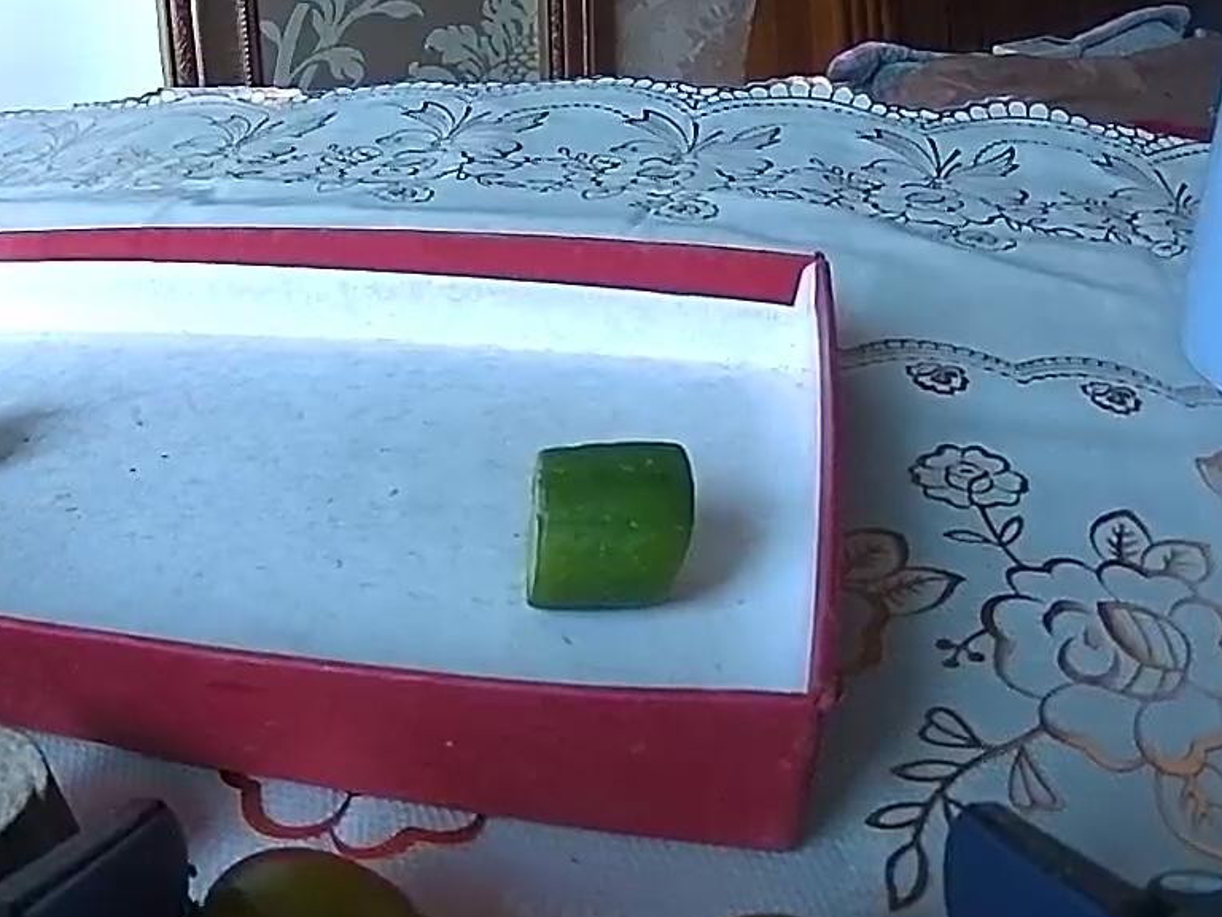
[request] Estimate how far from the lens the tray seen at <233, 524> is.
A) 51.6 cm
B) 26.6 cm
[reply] B)
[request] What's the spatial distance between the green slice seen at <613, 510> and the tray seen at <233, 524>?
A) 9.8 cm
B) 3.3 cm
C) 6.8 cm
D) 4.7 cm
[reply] A)
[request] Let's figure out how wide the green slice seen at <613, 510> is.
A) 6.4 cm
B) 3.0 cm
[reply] B)
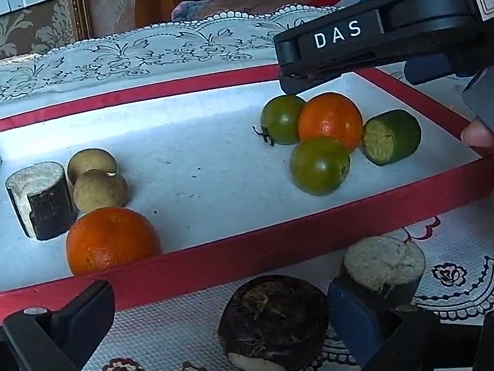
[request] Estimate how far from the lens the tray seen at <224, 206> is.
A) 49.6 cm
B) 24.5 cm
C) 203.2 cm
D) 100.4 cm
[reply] B)
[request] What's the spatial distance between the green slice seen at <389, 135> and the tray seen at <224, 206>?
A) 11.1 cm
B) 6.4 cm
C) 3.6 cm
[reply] A)
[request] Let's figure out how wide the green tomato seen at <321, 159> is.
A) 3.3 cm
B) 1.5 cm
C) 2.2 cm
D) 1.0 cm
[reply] A)
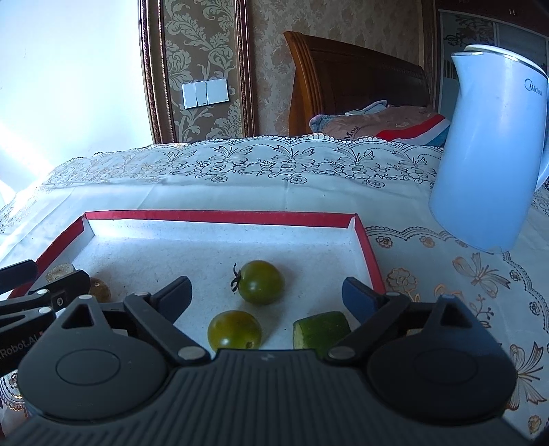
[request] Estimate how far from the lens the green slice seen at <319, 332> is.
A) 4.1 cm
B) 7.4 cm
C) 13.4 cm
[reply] C)
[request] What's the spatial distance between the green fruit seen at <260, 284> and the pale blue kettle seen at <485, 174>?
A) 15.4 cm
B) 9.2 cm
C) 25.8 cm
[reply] C)
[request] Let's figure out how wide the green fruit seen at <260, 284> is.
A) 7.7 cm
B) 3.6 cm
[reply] B)
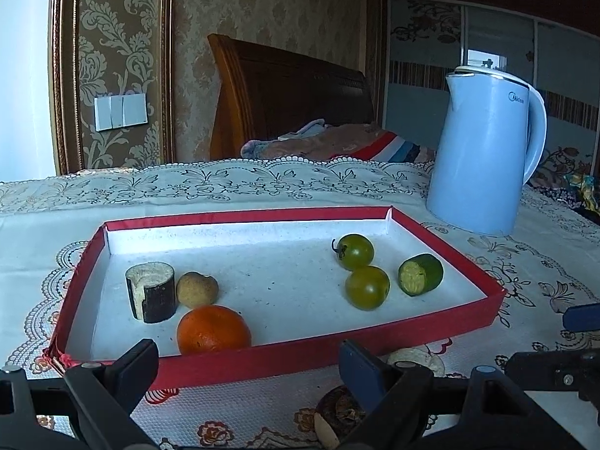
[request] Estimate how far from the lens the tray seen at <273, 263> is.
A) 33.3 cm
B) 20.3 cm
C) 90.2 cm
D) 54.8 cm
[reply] A)
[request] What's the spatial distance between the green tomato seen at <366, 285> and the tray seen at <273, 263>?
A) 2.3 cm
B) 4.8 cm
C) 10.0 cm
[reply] C)
